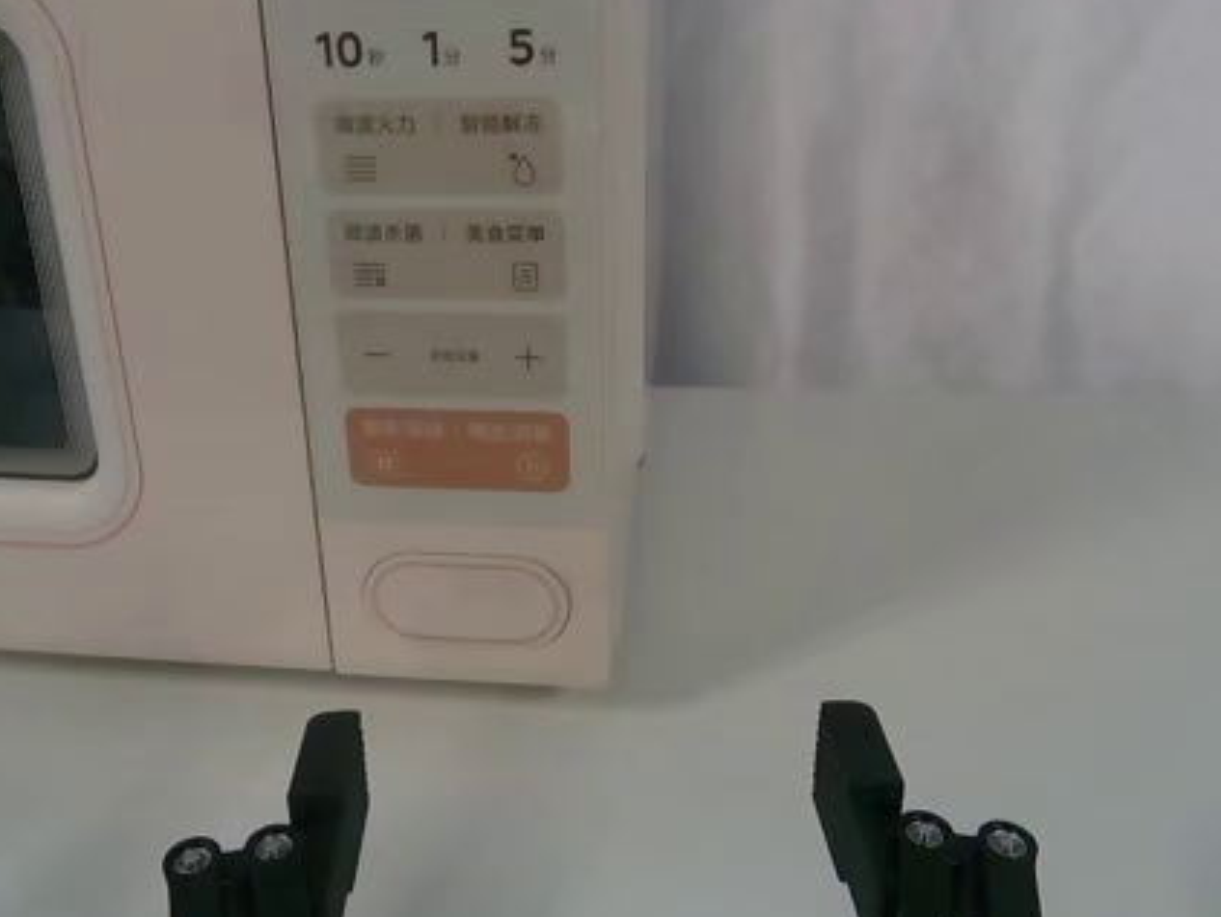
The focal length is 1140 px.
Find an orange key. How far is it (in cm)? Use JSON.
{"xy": [455, 452], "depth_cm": 29.7}
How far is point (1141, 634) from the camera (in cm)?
36.3
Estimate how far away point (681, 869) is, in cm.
28.0
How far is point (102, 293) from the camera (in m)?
0.30
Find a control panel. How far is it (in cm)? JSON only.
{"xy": [444, 241], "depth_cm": 27.6}
